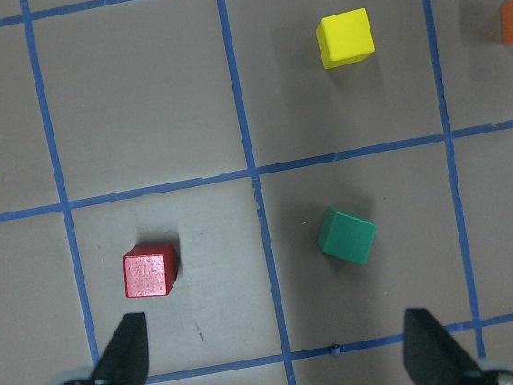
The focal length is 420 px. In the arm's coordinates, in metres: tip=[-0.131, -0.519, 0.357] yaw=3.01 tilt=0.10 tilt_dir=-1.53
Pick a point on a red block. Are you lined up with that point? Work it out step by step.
Red block: at (149, 264)
Spot straight below the gripper: (257, 209)
Offset right in the image: about -0.125 m
Offset up in the image: about -0.056 m
Image right, in the arm's axes = (cos(yaw), sin(yaw)) = (cos(3.01), sin(3.01)) = (-0.991, 0.131)
Image up, in the arm's axes = (-sin(yaw), cos(yaw)) = (-0.131, -0.991)
Move = offset right * image right + offset up * image up = -0.125 * (-0.991, 0.131) + (-0.056) * (-0.131, -0.991) = (0.131, 0.039) m
Goal = tip + move = (-0.131, -0.519) + (0.131, 0.039) = (0.000, -0.480) m
Distance to move = sqrt(0.131^2 + 0.039^2) = 0.137 m
Lined up (within 0.02 m)? 0.137 >= 0.02, so no
